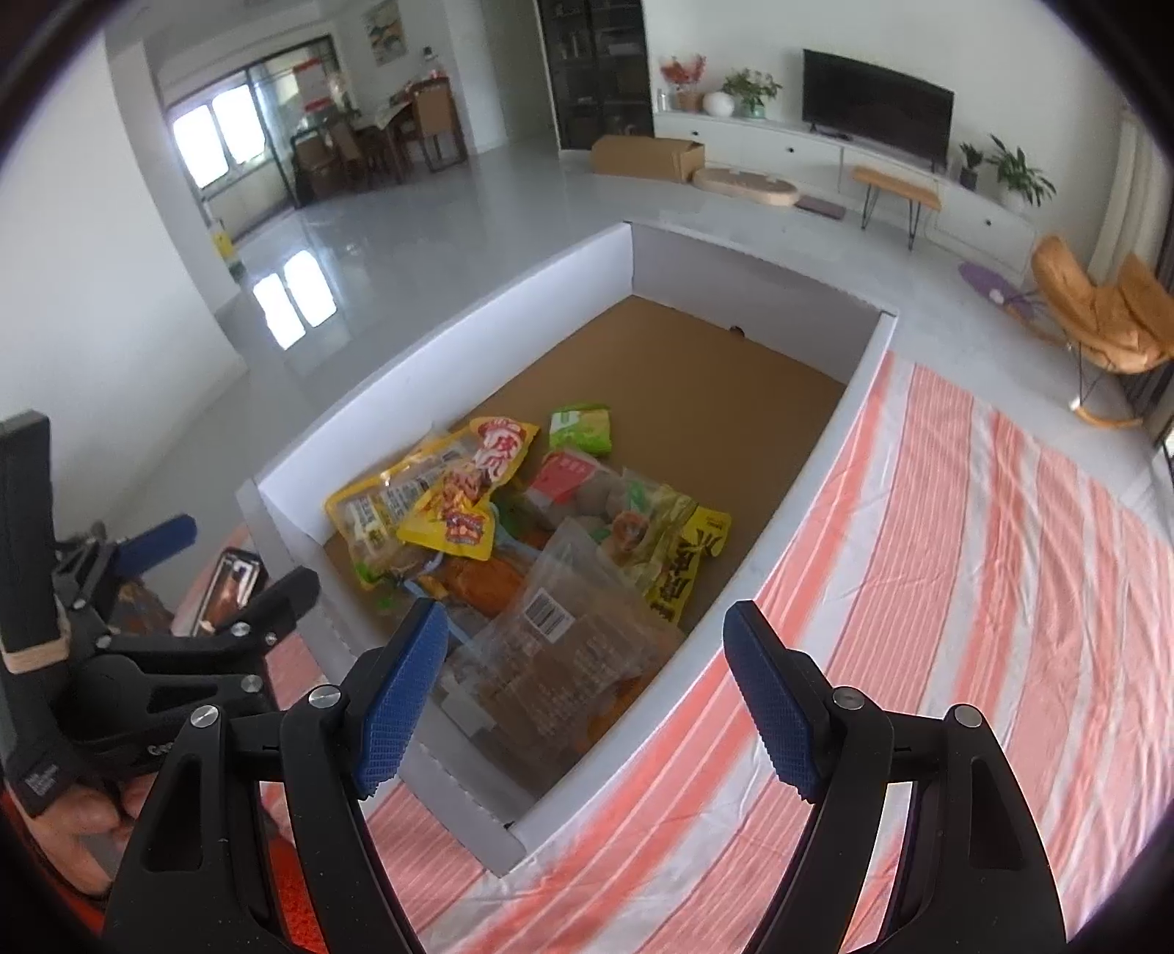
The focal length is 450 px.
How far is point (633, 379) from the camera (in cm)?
41.1
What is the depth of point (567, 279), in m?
0.406
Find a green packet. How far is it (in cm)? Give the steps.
Position in the image: (577, 425)
Edges: (549, 430), (609, 430)
Span in pixels = 609 − 549 = 60 px
Actual span ≈ 4.8 cm
Depth = focal length × actual span ÷ span in pixels = 450 × 4.8 ÷ 60 = 36.0 cm
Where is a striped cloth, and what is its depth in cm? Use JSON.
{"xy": [955, 564], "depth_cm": 26.9}
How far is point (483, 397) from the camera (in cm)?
40.5
